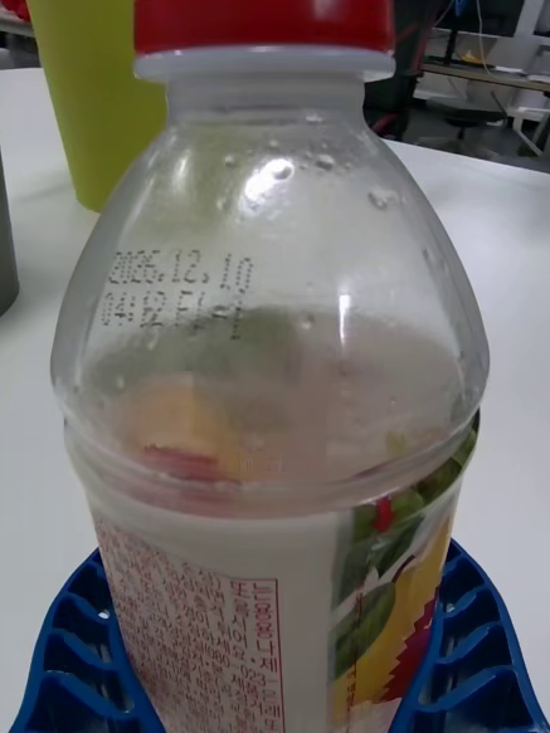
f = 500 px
**Question:** Tell me the distance from the viewpoint to pixel (504, 34). Answer in m. Format: JSON
**Answer:** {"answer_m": 2.730}

**Question:** What is the true 3D distance from pixel (29, 187) to pixel (13, 145) (m)? Format: JSON
**Answer:** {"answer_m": 0.177}

**Question:** How far away from the viewer does pixel (525, 245) sit (m)? Format: JSON
**Answer:** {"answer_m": 0.531}

**Question:** Distance of pixel (74, 518) from the lens (m)? Format: JSON
**Answer:** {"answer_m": 0.224}

**Question:** Compare the depth of pixel (409, 161) and pixel (29, 187). Which is farther? Format: JSON
**Answer:** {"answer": "pixel (409, 161)"}

**Question:** what is distance of pixel (13, 145) to the camera
Answer in m. Format: JSON
**Answer:** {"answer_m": 0.666}

**Question:** I want to know how far pixel (549, 264) is from the camera. Answer in m. Format: JSON
**Answer:** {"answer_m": 0.495}

